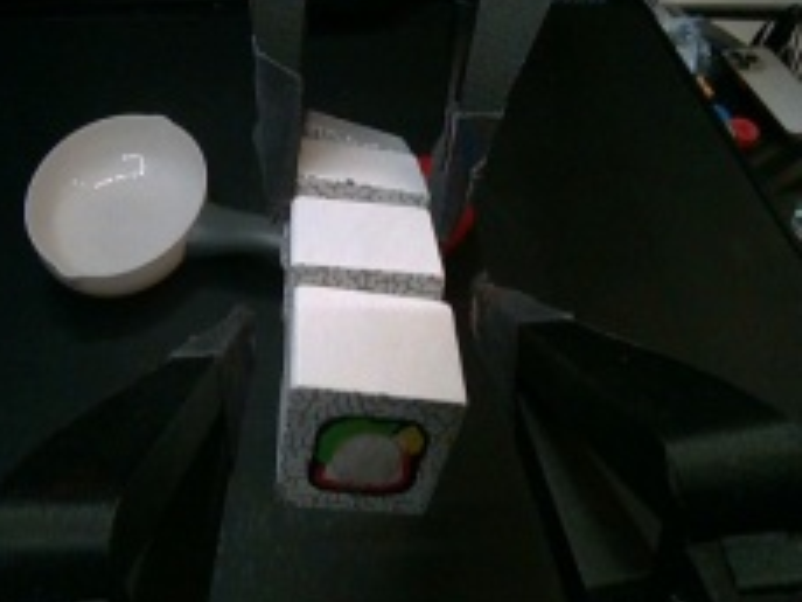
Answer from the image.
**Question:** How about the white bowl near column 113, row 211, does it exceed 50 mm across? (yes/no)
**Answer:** yes

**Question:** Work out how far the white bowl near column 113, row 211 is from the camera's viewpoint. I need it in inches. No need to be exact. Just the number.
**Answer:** 15

